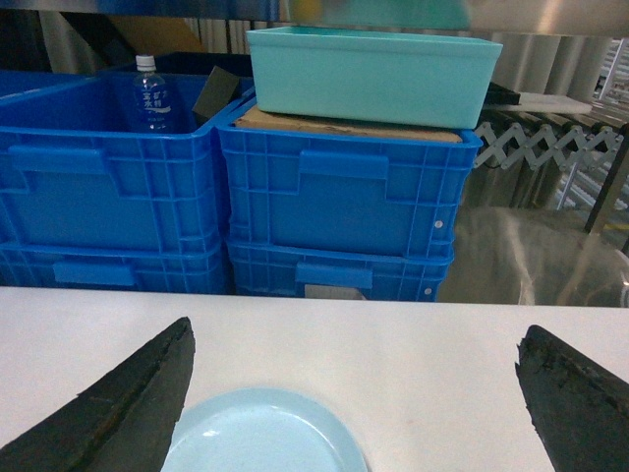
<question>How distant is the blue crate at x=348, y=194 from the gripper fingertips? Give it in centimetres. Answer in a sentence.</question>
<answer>The distance separating the blue crate at x=348, y=194 from the fingertips is 40.2 centimetres.</answer>
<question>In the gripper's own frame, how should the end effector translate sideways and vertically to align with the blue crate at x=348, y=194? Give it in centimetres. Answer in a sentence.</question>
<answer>The sideways and vertical offset from the gripper's axis to the blue crate at x=348, y=194 is 2.0 centimetres to the right and 12.3 centimetres down.</answer>
